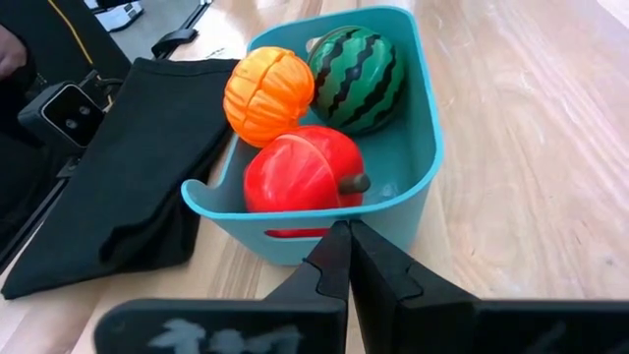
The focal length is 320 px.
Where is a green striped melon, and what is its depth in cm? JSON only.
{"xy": [358, 65], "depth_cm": 17.6}
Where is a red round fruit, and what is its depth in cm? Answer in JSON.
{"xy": [302, 176], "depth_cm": 13.4}
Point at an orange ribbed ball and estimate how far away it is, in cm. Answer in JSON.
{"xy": [269, 95], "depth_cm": 15.7}
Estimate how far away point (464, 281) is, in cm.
14.0
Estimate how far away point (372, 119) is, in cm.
19.0
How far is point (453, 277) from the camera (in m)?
0.142
